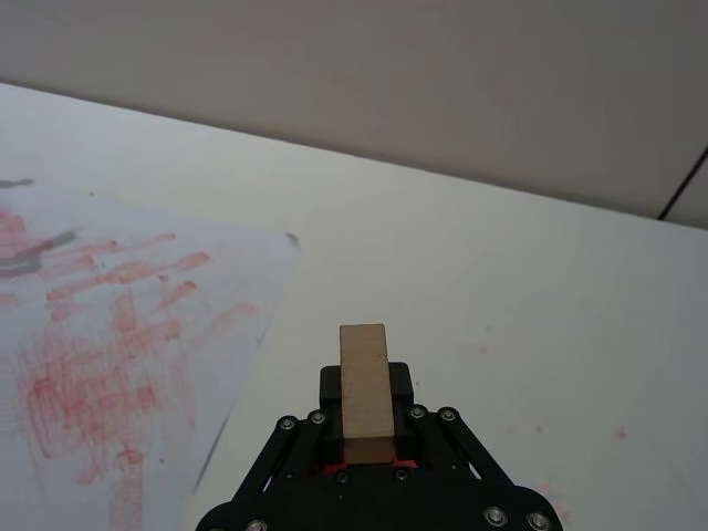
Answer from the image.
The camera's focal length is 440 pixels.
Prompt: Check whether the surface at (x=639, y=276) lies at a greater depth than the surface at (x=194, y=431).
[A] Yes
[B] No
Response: A

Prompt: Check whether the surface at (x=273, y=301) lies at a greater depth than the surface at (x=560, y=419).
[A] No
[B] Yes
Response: B

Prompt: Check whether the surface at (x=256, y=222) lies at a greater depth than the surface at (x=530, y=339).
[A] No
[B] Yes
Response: B

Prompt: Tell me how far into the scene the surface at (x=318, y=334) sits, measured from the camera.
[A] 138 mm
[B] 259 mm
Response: B

